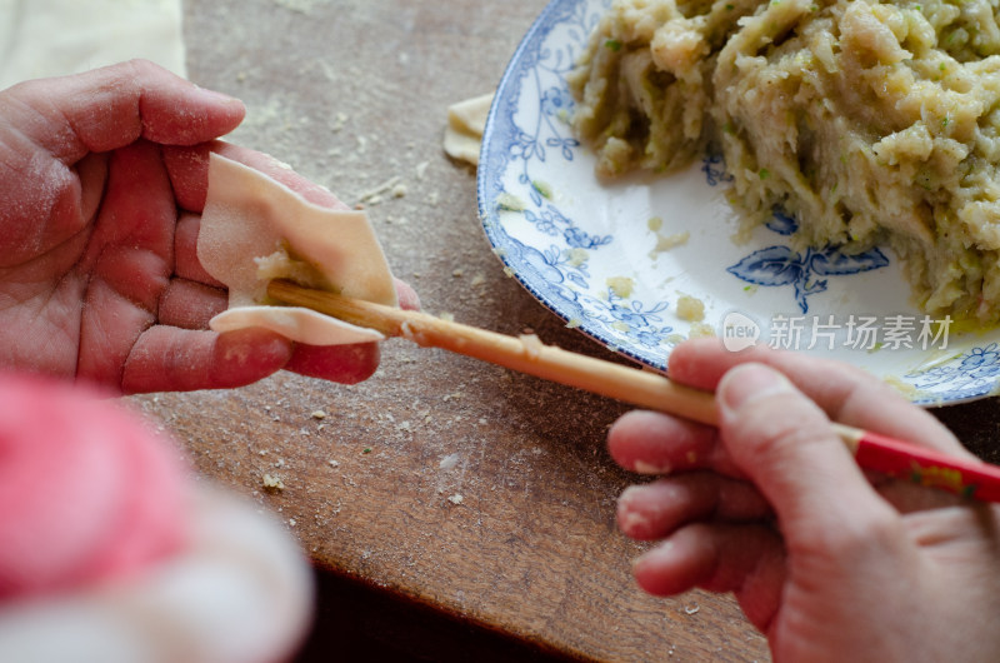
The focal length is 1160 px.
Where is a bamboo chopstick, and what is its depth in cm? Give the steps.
Location: (511, 352)
Edges: (268, 288), (714, 408)
Apparent span = sqrt((714 - 268)**2 + (408 - 288)**2) = 462 px
Real span ~ 13.0 cm
Depth = focal length * real span / apparent span = 1160 * 13.0 / 462 = 32.6 cm
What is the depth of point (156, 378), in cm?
38.5
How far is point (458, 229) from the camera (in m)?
0.485
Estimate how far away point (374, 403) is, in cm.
42.5
